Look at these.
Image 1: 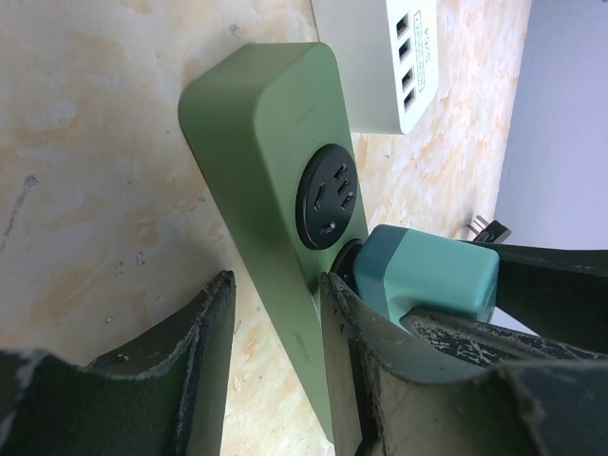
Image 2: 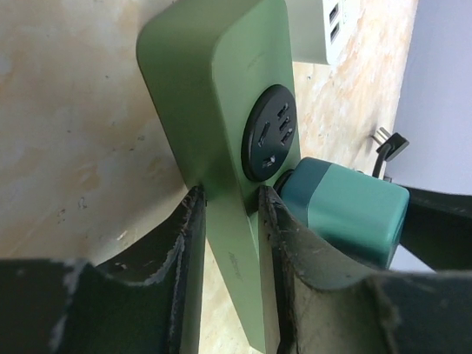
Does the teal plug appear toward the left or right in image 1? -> Right.
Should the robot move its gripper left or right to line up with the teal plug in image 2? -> Right.
